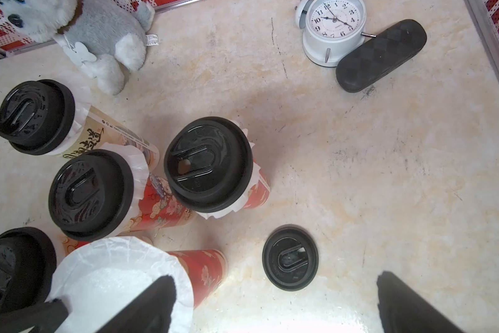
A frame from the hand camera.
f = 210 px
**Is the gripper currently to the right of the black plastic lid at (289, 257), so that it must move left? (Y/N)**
N

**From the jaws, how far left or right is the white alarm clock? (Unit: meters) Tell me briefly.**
Maybe 0.099 m to the right.

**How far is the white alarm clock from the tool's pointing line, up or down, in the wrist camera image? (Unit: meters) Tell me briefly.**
You need 0.152 m up.

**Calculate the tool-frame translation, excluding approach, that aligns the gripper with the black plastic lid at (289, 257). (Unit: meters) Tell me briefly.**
Go 0.022 m to the right and 0.167 m down.

